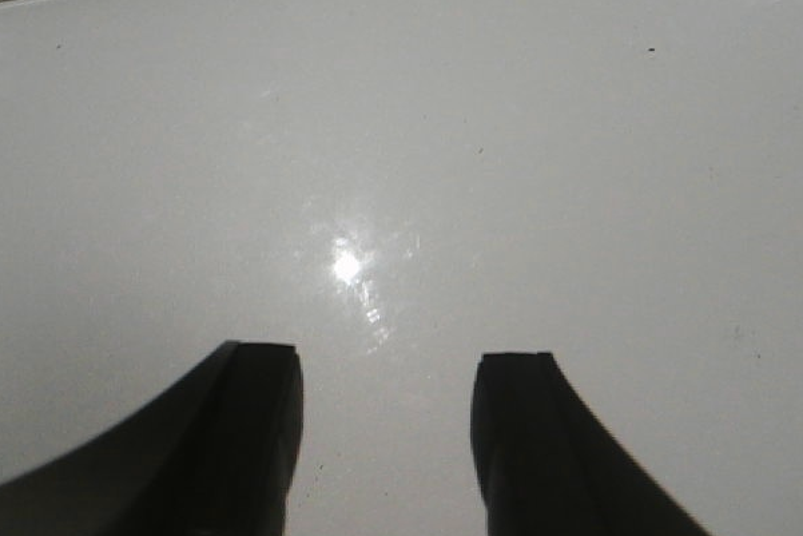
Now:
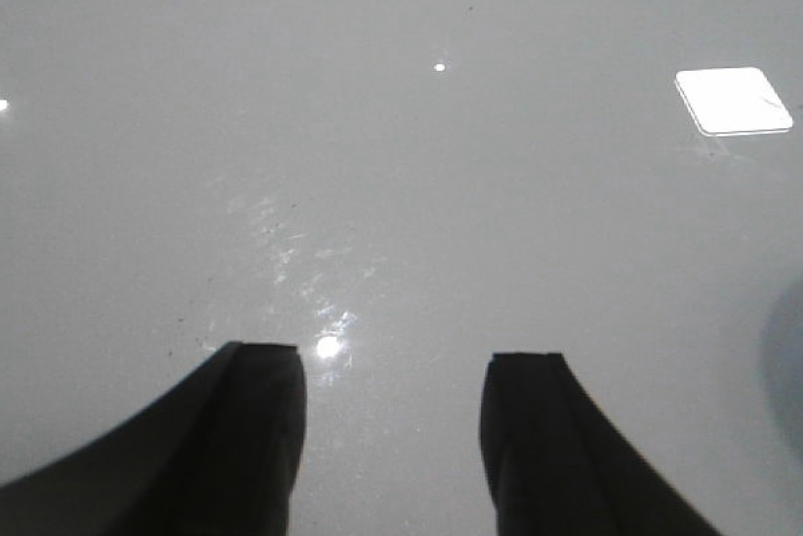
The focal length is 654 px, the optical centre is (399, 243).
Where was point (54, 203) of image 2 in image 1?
hidden
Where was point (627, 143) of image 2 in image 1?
[662, 345]
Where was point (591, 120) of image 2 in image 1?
[621, 312]
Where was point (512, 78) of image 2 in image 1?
[530, 252]
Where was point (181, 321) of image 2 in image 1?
out of view
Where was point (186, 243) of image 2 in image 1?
out of view
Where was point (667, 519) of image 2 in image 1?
on the gripper
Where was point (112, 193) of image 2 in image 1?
hidden
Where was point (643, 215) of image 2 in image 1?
[684, 454]
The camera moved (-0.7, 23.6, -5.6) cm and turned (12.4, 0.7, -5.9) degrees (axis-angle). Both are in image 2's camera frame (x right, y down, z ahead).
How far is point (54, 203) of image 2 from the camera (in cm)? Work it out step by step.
Match in image 1: hidden, so can't triangulate
Depth by eye ≈ 41.6 cm
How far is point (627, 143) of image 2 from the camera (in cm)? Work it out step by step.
Match in image 1: (662, 345)
Lens distortion: small
With the camera's turn undone = (662, 345) rotated by (-12.4, -0.7, 5.9) degrees = (649, 525)
Disparity in y = 525 - 143 = 382 px
Pixels from centre = 525 - 243 = 282 px
Depth = (focal length · move down - pixels from centre · move ahead) / disparity = (654 · 23.6 - 282 · (-5.6)) / 382 = (15434.4 - (-1579.2)) / 382 = 17013.6 / 382 = 44.5 cm
